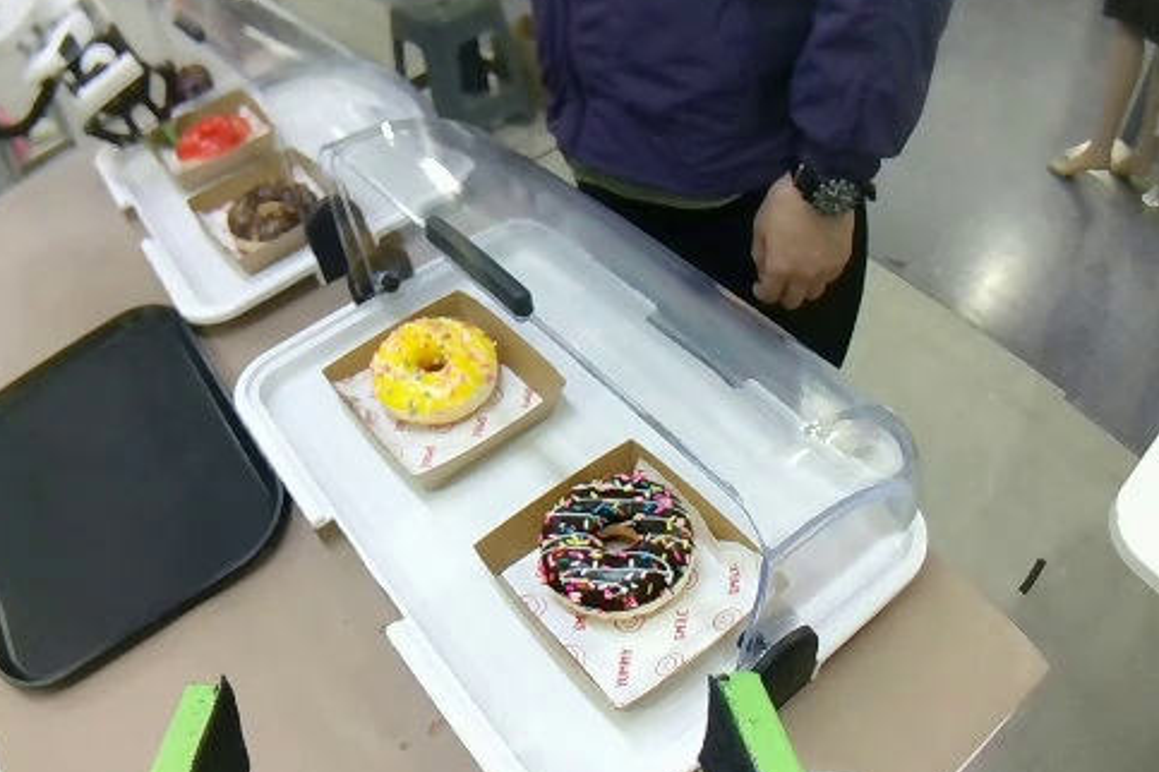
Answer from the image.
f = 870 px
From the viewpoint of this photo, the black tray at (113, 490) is 64 cm away.
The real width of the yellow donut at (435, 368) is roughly 9 cm.
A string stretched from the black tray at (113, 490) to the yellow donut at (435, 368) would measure 28 cm.
